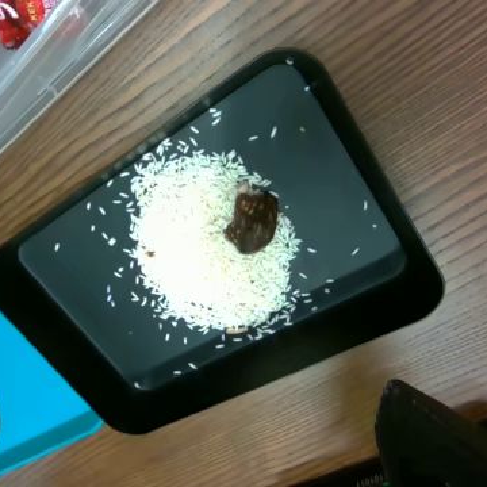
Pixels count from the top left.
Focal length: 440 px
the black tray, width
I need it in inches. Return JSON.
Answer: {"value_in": 7.7}
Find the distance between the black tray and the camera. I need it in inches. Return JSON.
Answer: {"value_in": 15.1}
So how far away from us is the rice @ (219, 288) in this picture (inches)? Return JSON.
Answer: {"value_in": 13.0}
